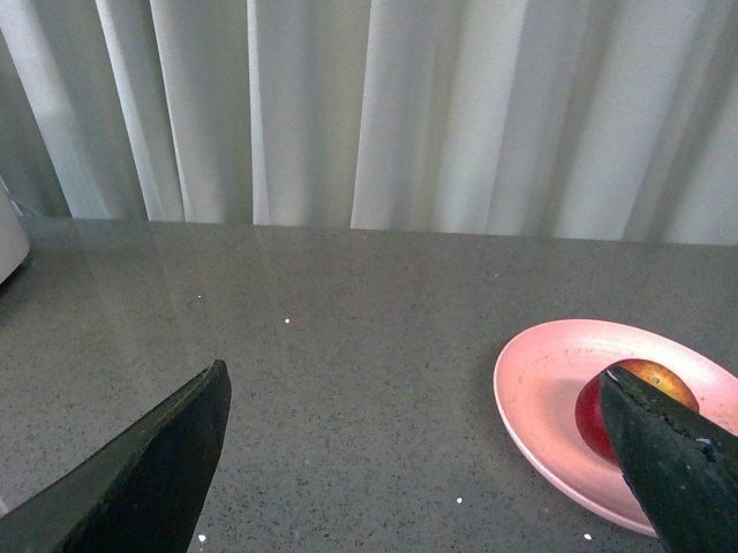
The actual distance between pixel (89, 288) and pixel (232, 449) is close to thirty-five centimetres.
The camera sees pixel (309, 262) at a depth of sixty-four centimetres.
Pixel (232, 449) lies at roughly thirty-seven centimetres from the camera.
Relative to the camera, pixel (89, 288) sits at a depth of fifty-eight centimetres.
